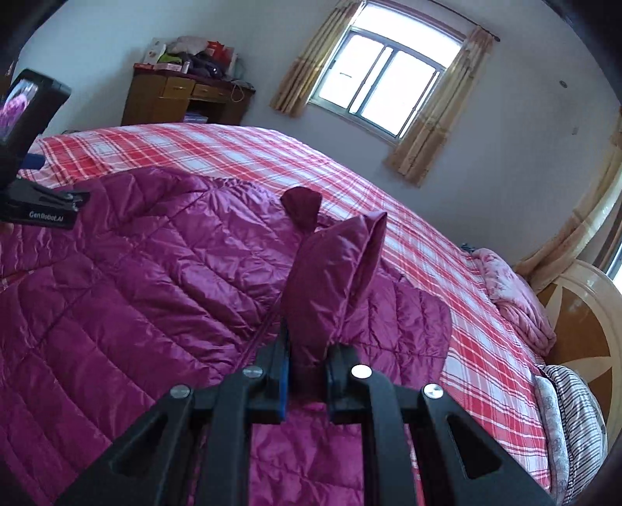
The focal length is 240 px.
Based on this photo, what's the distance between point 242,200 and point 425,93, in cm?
They're about 215.2 cm apart.
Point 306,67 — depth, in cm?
160.4 cm or so.
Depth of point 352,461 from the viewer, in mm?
Its depth is about 135 mm.
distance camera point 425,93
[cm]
I'd say 148.2 cm.
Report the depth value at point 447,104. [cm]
Looks like 134.8 cm.
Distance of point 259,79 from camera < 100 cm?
no
